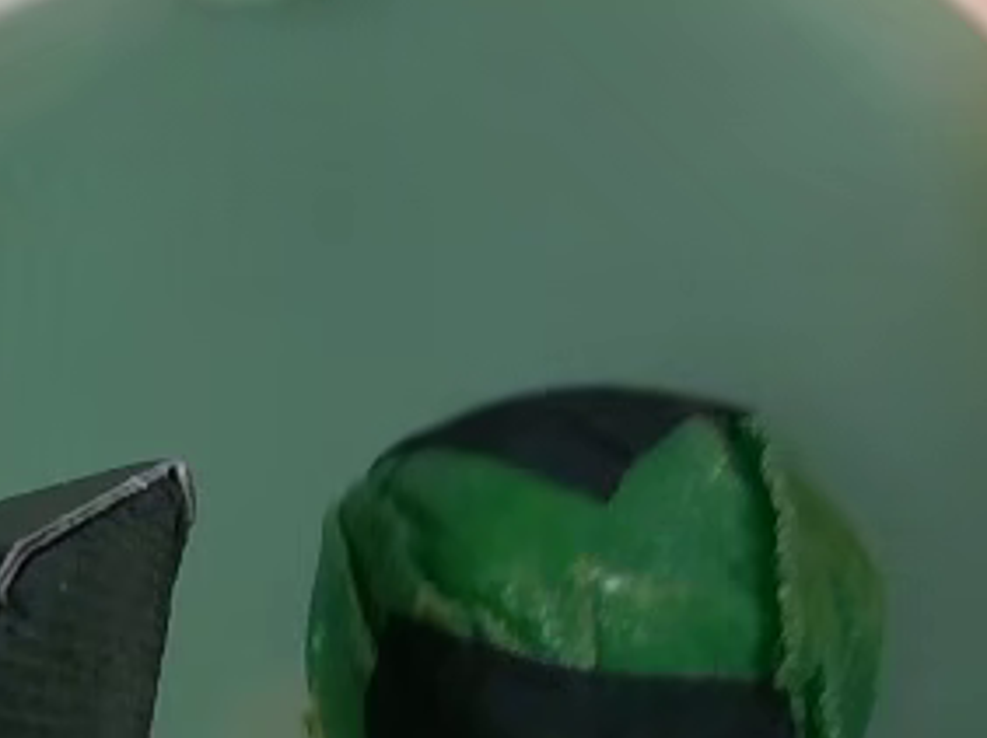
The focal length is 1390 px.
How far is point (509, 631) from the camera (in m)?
0.128
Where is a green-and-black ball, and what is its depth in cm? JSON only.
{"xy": [593, 659], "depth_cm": 12.8}
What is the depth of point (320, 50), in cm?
23.6
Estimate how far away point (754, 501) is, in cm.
14.0
